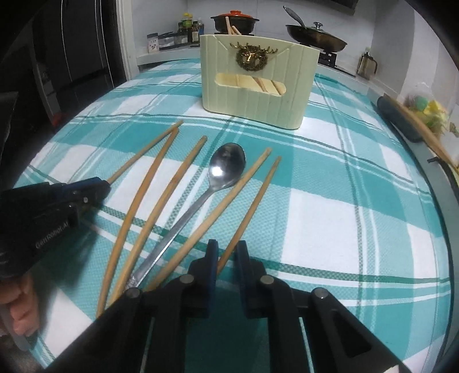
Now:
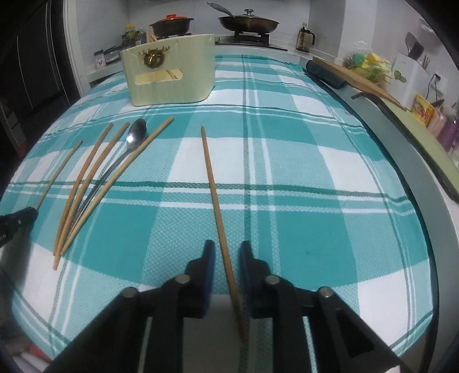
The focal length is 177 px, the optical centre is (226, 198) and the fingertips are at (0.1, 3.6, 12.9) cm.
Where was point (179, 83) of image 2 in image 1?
[277, 100]
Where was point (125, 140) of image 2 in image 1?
[203, 165]
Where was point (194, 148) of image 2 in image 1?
[307, 210]
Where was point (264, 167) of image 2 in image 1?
[374, 252]
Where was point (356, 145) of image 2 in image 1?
[427, 219]
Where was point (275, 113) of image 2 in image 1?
[371, 169]
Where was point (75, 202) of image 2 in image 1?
[129, 256]
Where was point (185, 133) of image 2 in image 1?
[292, 181]
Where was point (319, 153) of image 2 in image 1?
[408, 234]
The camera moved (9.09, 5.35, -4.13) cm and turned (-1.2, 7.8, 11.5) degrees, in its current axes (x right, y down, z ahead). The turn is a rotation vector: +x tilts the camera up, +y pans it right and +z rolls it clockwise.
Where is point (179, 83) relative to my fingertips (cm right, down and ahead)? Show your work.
In image 1: (277, 100)
Lens distortion: too large to triangulate
Estimated depth ≈ 24.1 cm
Right of the camera ≈ -7.9 cm
Down from the camera ≈ -19.1 cm
From the fingertips = (right, down, depth) - fingertips = (-7.9, -19.1, 24.1) - (0.1, 3.6, 12.9) = (-8.0, -22.7, 11.2) cm
Between the fingers? no
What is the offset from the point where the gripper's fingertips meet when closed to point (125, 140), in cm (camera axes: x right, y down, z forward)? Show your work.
In image 1: (203, 165)
Lens distortion: too large to triangulate
Estimated depth ≈ 21.3 cm
Right of the camera ≈ -14.5 cm
Down from the camera ≈ -8.4 cm
From the fingertips = (right, down, depth) - fingertips = (-14.5, -8.4, 21.3) - (0.1, 3.6, 12.9) = (-14.6, -12.0, 8.4) cm
Between the fingers? no
